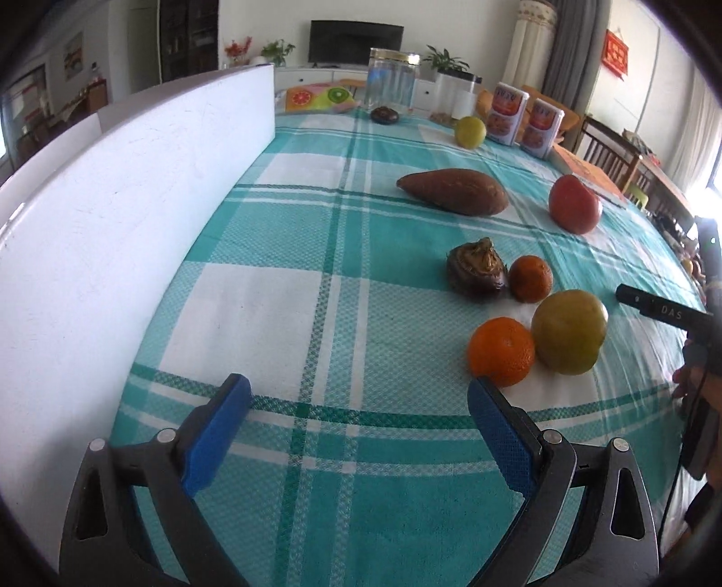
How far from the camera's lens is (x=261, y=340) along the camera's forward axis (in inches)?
5.10

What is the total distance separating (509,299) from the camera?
0.163m

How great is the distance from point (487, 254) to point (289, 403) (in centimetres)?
13.1

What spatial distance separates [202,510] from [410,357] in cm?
12.1

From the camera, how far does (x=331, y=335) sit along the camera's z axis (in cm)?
13.6

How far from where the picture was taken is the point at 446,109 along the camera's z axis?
39.7cm

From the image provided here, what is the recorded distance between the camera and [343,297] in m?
0.151

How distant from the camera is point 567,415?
0.113 meters

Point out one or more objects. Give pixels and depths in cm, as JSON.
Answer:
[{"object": "plaid worktop", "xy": [271, 316], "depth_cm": 13.9}]

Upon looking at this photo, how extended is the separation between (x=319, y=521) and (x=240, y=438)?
4.7 cm

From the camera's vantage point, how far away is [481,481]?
9.5 cm

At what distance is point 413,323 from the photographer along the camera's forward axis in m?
0.146

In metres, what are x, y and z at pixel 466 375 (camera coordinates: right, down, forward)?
(0.055, 0.038, 0.129)

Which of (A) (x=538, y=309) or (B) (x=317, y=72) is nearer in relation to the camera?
(A) (x=538, y=309)

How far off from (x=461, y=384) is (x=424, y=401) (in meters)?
0.022

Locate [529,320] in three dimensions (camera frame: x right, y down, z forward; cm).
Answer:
(11.1, 1.4, 15.5)

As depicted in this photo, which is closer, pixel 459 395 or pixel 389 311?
pixel 459 395
